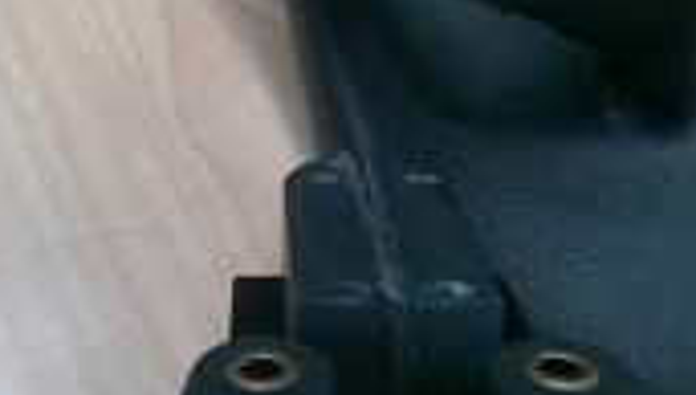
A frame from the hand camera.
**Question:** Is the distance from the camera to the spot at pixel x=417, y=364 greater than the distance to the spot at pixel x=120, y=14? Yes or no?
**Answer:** no

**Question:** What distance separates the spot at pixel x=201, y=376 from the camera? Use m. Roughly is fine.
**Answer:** 0.07

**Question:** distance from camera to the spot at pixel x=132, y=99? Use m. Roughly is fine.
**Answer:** 0.15

